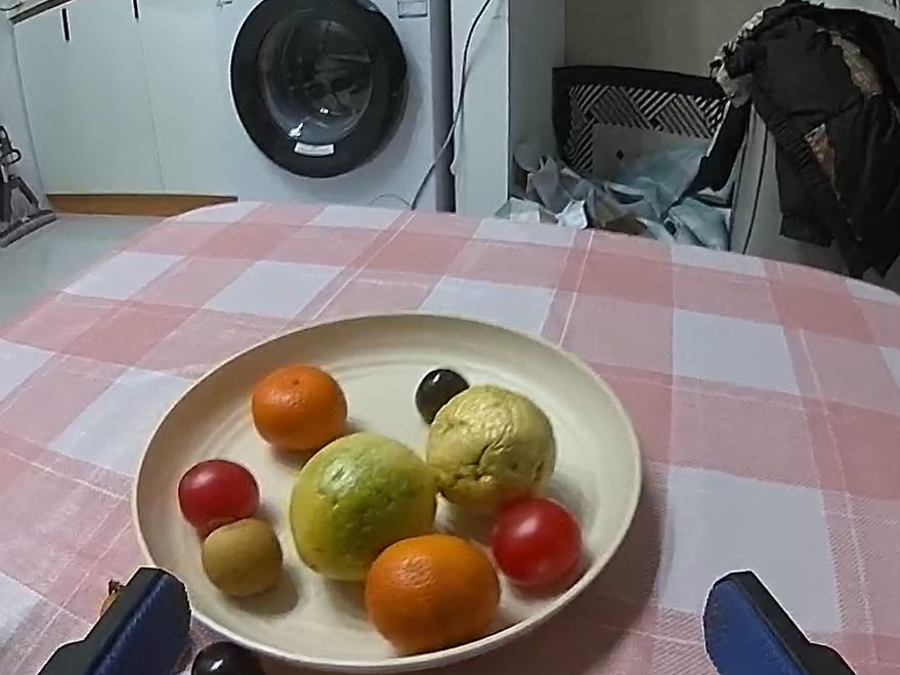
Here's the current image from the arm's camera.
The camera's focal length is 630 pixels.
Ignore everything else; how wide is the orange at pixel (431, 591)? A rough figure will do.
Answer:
roughly 4 cm
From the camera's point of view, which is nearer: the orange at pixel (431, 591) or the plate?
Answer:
the orange
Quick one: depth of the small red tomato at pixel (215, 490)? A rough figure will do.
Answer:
roughly 24 cm
